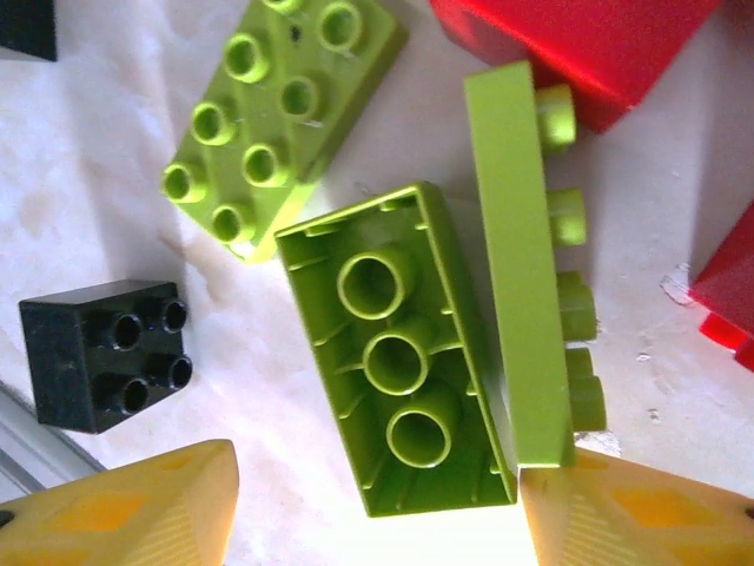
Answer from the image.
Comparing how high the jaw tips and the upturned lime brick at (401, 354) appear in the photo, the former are lower.
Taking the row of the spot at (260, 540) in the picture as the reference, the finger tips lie above it.
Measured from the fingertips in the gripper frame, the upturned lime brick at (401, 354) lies 0.2 inches right, 0.5 inches up and 0.8 inches forward.
